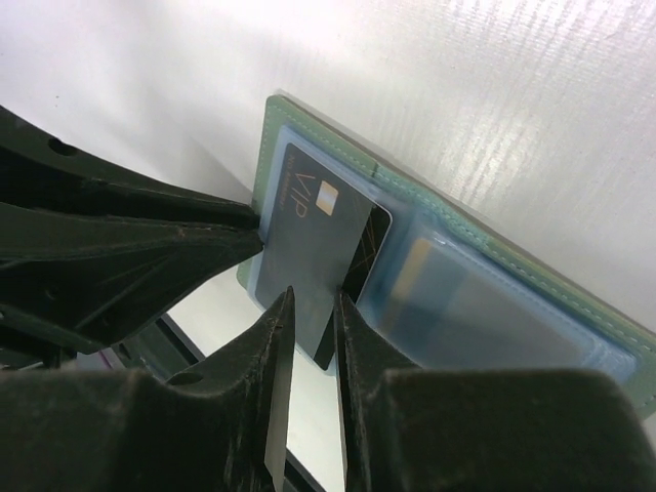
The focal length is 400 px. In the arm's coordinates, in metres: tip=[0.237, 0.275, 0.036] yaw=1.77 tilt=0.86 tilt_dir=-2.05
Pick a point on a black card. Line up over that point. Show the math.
Black card: at (326, 230)
Where the gripper would land: (337, 288)
Gap right in the image ≈ -0.004 m
Gap up in the image ≈ 0.023 m
Image right, in the arm's axes = (cos(yaw), sin(yaw)) = (cos(1.77), sin(1.77)) = (-0.198, 0.980)
Image up, in the arm's axes = (-sin(yaw), cos(yaw)) = (-0.980, -0.198)
Move = gap right × image right + gap up × image up = -0.004 × (-0.198, 0.980) + 0.023 × (-0.980, -0.198) = (-0.022, -0.008) m
New position = tip + move = (0.237, 0.275) + (-0.022, -0.008) = (0.215, 0.267) m
Length of the move = √((-0.022)² + (-0.008)²) = 0.023 m
Already lined up (within 0.02 m)? 0.023 ≥ 0.02, so no
